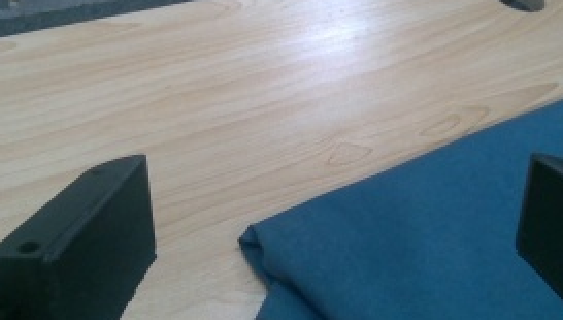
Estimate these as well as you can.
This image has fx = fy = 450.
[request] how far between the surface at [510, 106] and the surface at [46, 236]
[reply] 12.7 inches
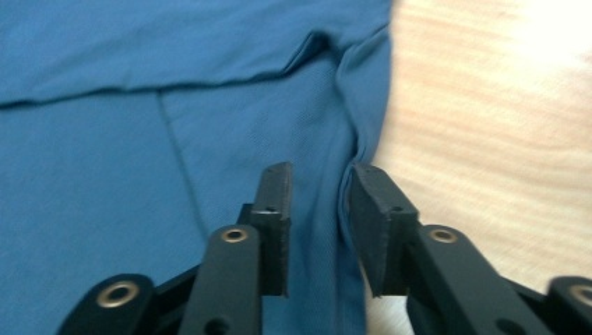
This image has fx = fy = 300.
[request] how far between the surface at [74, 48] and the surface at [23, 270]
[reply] 5.5 inches
